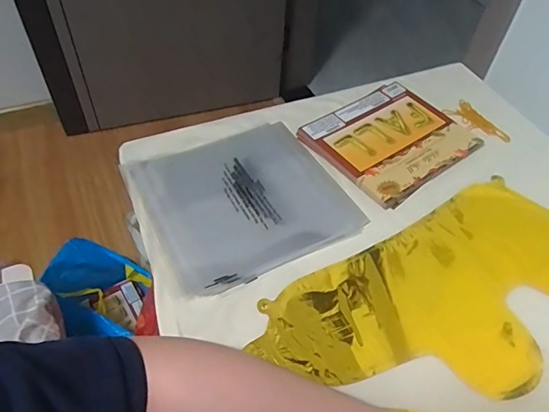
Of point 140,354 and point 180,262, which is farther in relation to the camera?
point 180,262

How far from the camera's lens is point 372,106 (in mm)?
665

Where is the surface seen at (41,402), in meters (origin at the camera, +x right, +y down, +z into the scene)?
(-0.147, 0.124, 0.287)

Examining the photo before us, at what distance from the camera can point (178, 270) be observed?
47.4cm

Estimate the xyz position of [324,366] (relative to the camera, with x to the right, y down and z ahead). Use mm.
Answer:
(47, 149, 424)

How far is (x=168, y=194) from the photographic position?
1.855ft

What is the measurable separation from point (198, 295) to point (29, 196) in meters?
1.308

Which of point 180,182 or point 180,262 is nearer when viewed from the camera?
point 180,262

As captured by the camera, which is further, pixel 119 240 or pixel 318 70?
pixel 318 70

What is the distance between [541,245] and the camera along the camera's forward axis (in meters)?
0.520

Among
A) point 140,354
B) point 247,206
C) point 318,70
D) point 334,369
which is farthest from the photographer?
point 318,70

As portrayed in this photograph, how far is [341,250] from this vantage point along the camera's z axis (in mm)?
504

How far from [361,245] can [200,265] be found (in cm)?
17.9

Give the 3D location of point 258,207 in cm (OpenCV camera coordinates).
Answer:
(-1.9, 0.1, 53.7)

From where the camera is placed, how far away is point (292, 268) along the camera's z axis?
1.585 feet

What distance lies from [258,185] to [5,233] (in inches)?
52.10

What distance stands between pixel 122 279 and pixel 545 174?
3.233 ft

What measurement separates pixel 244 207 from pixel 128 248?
125.2 cm

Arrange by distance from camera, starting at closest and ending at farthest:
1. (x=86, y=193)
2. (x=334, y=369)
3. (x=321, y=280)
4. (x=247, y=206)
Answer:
(x=334, y=369) < (x=321, y=280) < (x=247, y=206) < (x=86, y=193)

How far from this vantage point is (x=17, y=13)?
1179 millimetres

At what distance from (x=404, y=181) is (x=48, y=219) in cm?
137.9

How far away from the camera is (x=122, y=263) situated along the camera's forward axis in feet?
3.692

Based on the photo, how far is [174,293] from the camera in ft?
1.489
